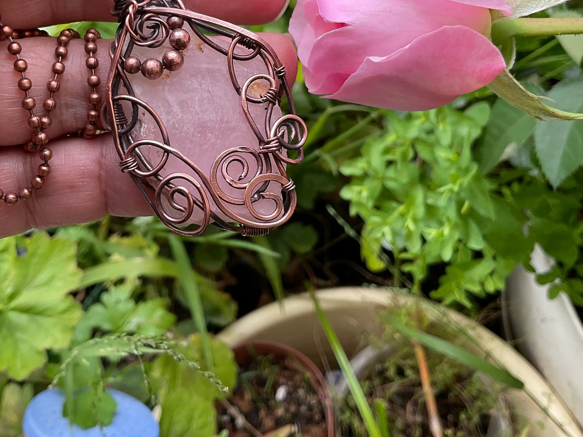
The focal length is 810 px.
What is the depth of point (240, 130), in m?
0.202
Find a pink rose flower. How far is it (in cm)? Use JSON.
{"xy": [398, 6], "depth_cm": 16.3}
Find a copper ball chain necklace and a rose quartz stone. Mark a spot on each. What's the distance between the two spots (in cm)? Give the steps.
Copper ball chain necklace: pixel (137, 118), depth ~ 19.9 cm
Rose quartz stone: pixel (203, 117), depth ~ 20.2 cm
Gap in the image plane ~ 1.6 cm
Depth gap = 20.2 - 19.9 = 0.3 cm
Straight-line distance = sqrt(gap in the image plane**2 + depth gap**2) = sqrt(1.6**2 + 0.3**2) = 1.6 cm
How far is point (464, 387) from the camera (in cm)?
27.4
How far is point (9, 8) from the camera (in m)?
0.223
